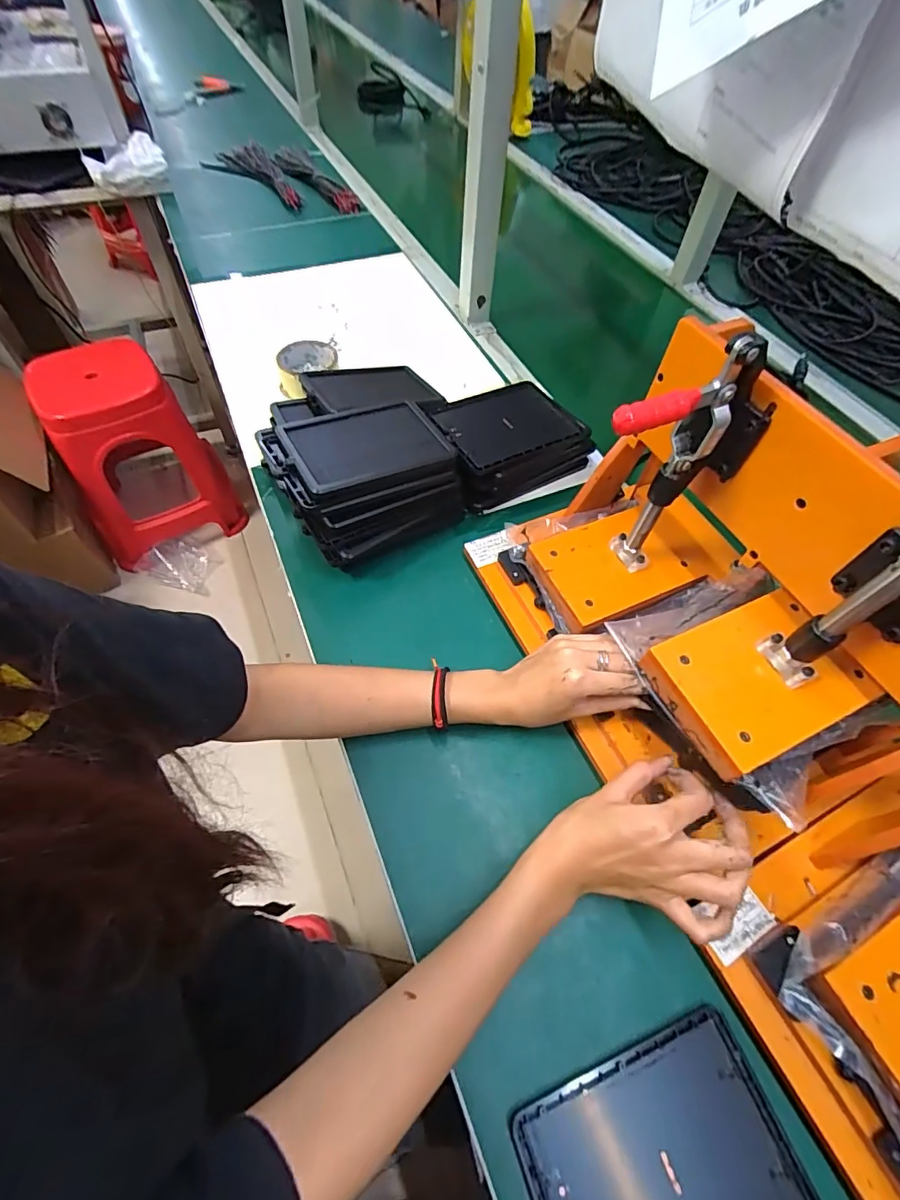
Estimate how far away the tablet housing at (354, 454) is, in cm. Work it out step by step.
Edge pixels: (294, 469), (444, 437)
Actual span ≈ 16.5 cm
Span in the image = √((444 - 294)² + (469 - 437)²) = 153 px
Focal length ≈ 500 px
Distance = focal length · actual span / span in the image = 500 · 16.5 / 153 = 53.9 cm
